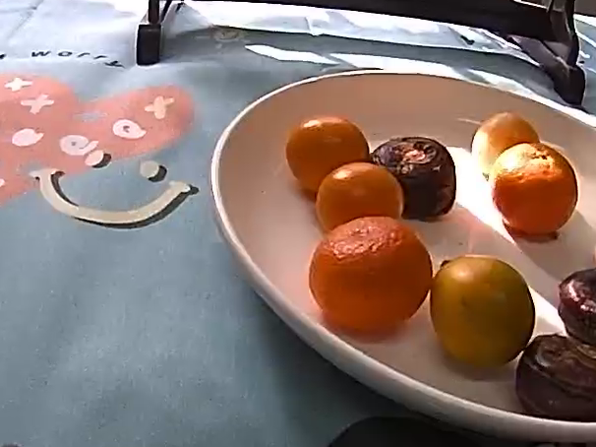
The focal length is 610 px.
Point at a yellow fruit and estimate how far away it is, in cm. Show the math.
Pixel: (480, 300)
Edge pixels: (482, 256), (482, 367)
Size in the image = 367 - 256 = 111 px
Physical size ~ 3.9 cm
Distance = focal length * physical size / size in the image = 610 * 3.9 / 111 = 21.4 cm
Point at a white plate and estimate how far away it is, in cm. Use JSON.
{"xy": [267, 221], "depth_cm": 26.2}
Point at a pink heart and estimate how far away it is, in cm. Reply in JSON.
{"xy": [5, 127], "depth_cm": 30.8}
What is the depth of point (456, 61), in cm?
44.1
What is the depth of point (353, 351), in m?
0.180
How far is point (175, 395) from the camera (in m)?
0.203
